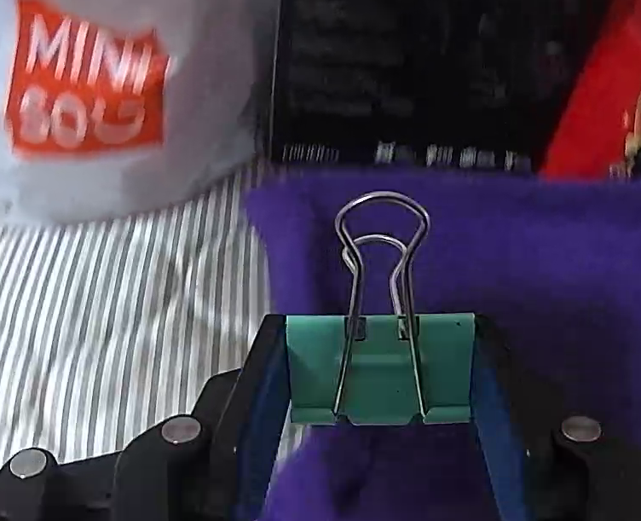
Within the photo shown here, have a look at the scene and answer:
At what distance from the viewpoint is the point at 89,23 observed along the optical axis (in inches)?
7.46

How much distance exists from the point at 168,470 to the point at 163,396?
7.79 inches

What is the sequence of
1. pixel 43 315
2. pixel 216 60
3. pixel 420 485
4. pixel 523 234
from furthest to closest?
pixel 523 234
pixel 43 315
pixel 216 60
pixel 420 485

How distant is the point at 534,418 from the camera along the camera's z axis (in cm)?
7.8

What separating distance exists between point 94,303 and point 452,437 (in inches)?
8.25

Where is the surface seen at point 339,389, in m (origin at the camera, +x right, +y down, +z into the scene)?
(0.004, 0.028, 0.111)

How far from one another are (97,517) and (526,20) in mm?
325

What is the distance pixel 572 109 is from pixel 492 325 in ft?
0.953

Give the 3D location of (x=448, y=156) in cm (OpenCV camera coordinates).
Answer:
(9.2, -7.4, 36.3)

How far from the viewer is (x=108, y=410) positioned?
248mm

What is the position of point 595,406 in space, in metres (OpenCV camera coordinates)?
(0.152, 0.087, 0.260)

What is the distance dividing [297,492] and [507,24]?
0.282 meters

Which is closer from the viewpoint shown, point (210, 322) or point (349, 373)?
point (349, 373)

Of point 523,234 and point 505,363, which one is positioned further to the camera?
point 523,234

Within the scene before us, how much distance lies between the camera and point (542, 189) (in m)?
0.328

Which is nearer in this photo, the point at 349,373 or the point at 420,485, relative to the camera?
the point at 349,373

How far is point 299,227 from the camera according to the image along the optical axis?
0.289m

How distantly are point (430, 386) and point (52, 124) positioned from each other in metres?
0.216

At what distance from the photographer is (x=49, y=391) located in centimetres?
24.8

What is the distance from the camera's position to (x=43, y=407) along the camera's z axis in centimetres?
24.2

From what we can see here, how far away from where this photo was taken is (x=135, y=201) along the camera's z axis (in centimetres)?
30.4

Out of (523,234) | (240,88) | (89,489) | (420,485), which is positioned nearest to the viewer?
(89,489)

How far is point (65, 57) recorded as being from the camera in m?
0.210
